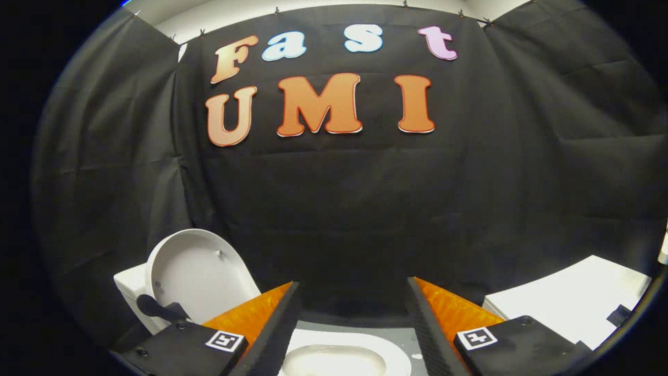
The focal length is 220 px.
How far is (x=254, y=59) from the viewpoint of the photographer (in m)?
1.076

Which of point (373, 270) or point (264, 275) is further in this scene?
point (264, 275)

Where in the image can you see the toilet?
(339, 371)

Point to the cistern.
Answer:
[128,285]

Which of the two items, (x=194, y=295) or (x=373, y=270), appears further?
(x=373, y=270)

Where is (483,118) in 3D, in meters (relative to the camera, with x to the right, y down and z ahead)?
(0.793, -0.442, 0.941)

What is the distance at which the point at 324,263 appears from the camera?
1203 mm

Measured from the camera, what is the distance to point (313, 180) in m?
1.136

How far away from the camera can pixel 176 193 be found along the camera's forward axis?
1.088 meters

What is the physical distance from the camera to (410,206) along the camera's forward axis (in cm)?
107.6

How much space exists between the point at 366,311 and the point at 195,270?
117.3 cm

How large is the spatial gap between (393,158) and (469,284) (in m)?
1.019

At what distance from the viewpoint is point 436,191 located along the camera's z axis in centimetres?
104.3

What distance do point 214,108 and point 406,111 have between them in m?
1.128

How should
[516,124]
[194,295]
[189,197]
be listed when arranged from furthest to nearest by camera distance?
[189,197]
[516,124]
[194,295]

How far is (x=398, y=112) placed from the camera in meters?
1.020

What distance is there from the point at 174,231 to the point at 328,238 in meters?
0.924

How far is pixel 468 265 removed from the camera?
105.3 centimetres

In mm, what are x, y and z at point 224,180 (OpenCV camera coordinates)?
(-664, -50, 1228)
